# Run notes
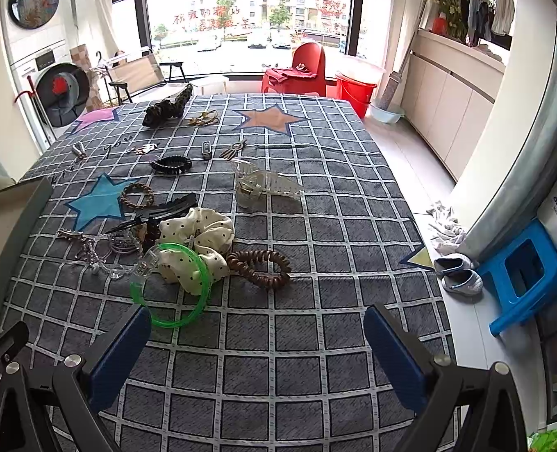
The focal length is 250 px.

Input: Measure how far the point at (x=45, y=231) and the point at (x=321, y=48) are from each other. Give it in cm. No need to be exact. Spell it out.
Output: one hundred eighty-two centimetres
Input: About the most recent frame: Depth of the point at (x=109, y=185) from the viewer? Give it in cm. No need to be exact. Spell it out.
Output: thirty-two centimetres
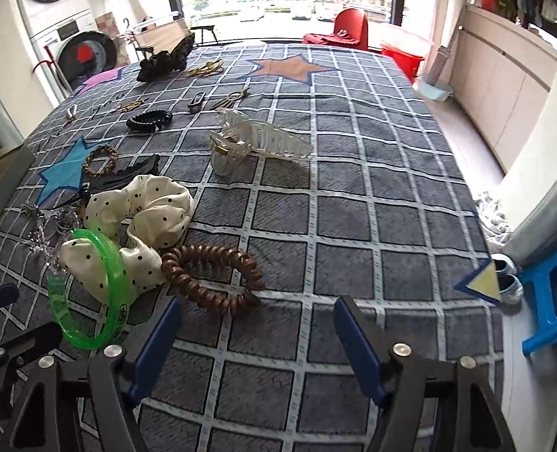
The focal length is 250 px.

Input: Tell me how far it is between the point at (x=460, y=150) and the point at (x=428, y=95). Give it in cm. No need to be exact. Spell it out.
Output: sixty centimetres
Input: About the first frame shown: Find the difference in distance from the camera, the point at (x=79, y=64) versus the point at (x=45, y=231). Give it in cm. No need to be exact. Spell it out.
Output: ninety-seven centimetres
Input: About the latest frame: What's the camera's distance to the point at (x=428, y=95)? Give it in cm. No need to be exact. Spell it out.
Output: one hundred forty-three centimetres
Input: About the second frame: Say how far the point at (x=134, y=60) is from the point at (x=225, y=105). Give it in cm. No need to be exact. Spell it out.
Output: two hundred three centimetres
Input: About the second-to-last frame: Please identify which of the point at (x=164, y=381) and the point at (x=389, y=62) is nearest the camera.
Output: the point at (x=164, y=381)
